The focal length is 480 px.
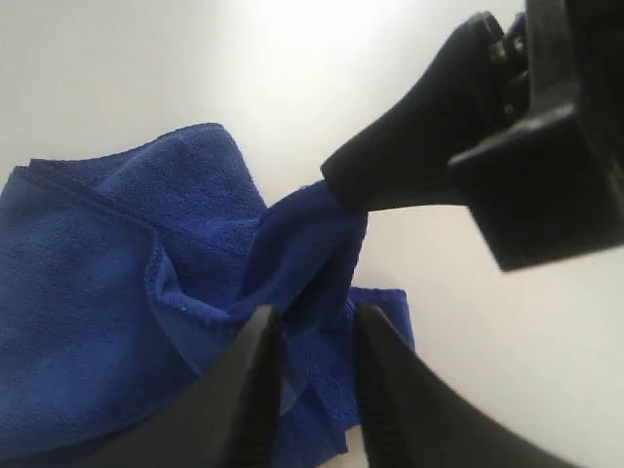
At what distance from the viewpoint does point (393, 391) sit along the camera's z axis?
79 mm

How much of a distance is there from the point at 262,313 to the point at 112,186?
0.569ft

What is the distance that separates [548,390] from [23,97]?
0.35 meters

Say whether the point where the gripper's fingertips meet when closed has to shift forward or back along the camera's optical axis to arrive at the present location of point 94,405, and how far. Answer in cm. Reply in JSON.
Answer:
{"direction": "forward", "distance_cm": 8.1}

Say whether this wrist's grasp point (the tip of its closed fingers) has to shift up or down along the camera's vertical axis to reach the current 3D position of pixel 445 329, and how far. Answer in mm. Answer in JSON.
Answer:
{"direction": "down", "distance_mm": 38}

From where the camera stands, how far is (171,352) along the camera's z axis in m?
0.21

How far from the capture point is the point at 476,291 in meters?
0.31

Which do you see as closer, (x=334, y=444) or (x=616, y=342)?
(x=334, y=444)

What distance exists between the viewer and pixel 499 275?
1.062 ft

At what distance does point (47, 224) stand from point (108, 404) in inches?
3.66

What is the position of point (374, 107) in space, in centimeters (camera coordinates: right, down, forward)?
(5.0, -8.2, 37.4)

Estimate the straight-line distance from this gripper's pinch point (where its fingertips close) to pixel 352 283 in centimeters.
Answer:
17.3

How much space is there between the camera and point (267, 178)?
0.31 metres

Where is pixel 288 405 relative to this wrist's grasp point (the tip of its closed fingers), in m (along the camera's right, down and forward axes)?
(-0.011, 0.052, 0.091)

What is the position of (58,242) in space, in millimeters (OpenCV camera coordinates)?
(-122, 14, 234)

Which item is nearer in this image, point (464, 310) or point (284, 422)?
point (284, 422)

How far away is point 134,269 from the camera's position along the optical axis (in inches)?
9.27

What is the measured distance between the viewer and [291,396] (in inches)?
8.40

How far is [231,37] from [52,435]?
0.934 ft

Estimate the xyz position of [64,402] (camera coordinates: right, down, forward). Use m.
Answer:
(-0.100, 0.078, 0.198)

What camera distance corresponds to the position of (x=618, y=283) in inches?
13.70

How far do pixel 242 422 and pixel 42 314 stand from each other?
0.18 m

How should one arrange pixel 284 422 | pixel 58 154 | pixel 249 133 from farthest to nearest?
pixel 249 133 → pixel 58 154 → pixel 284 422

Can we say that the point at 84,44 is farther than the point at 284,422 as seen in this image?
Yes

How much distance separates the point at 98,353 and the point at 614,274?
1.127 ft

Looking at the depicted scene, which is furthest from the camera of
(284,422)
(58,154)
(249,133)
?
(249,133)

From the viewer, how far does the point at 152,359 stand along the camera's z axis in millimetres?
210
